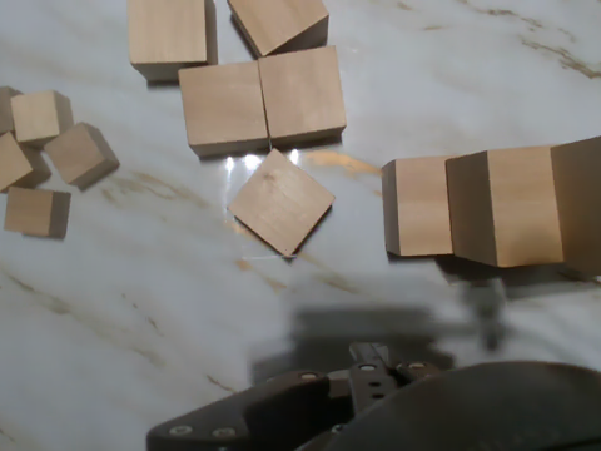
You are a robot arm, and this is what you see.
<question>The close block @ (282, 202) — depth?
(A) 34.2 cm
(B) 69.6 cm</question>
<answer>(A) 34.2 cm</answer>
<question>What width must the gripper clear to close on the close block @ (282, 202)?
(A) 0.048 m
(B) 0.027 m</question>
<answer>(A) 0.048 m</answer>
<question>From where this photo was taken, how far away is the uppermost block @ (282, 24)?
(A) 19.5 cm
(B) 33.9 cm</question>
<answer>(B) 33.9 cm</answer>
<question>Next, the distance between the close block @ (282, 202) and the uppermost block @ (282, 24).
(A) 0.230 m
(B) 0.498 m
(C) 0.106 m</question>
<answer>(C) 0.106 m</answer>
